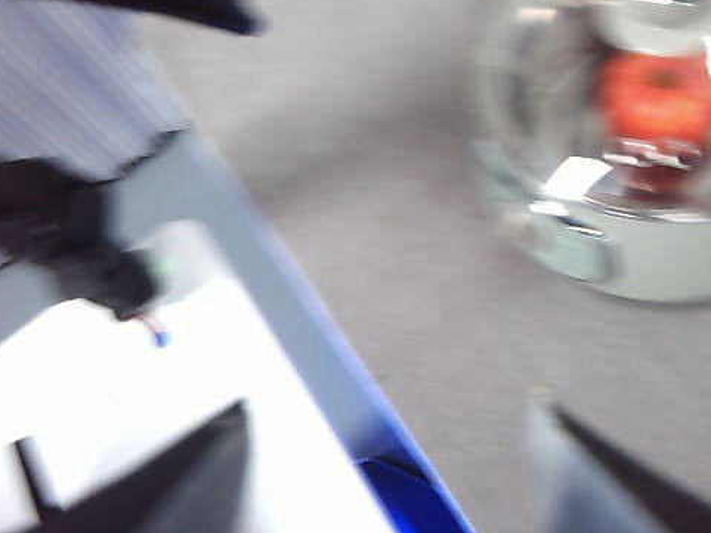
closer one (point <331, 480>, point <263, 129>): point <331, 480>
measured depth of point <535, 448> (metres): 0.116
depth at point <414, 446> (metres): 0.484
estimated depth of point <287, 83> (metres): 0.684
range point <535, 448> to point <263, 129> (metres): 0.590
greater camera distance (point <466, 461>, point <302, 138>): point <302, 138>
Euclidean distance point <302, 138> to point <414, 446> (metres): 0.318
